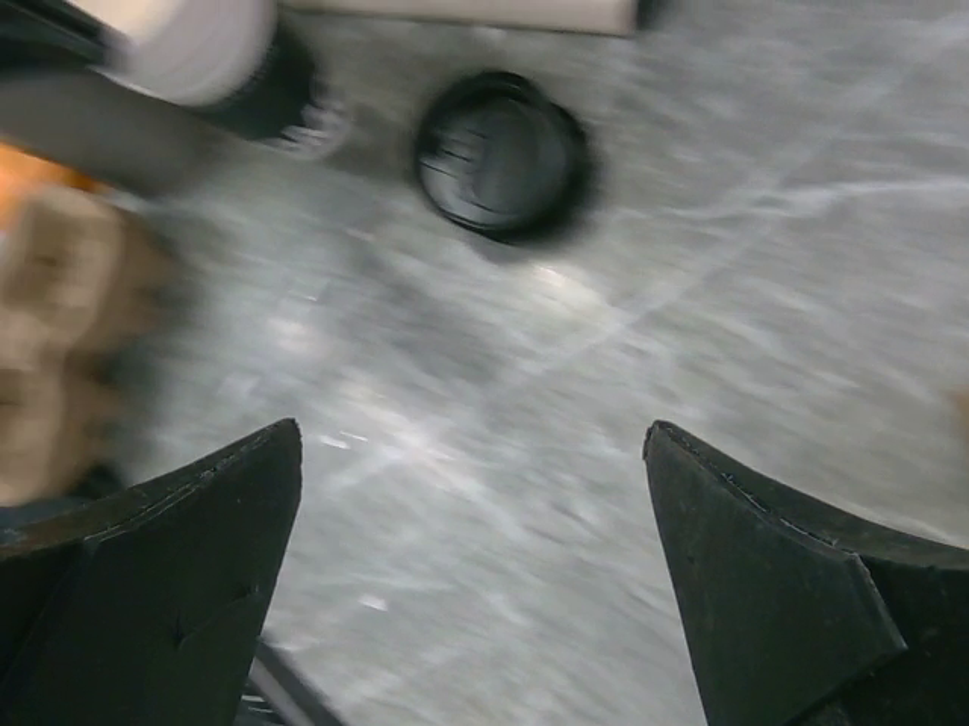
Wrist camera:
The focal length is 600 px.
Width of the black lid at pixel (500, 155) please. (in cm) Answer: About 10 cm across.
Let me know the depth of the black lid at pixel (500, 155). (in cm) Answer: Somewhere near 35 cm.
